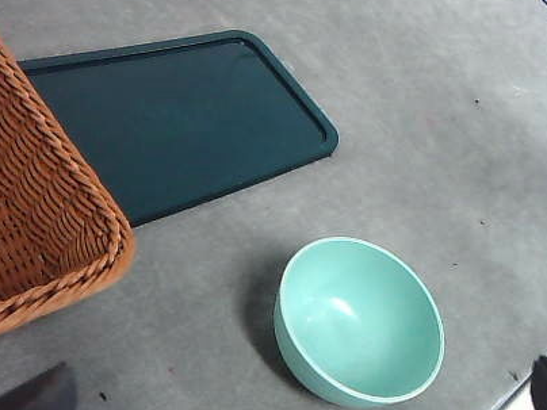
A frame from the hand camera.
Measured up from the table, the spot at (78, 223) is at 47 mm.
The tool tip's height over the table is 256 mm.
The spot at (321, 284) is 20 mm above the table.
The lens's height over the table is 361 mm.
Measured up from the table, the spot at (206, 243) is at 0 mm.
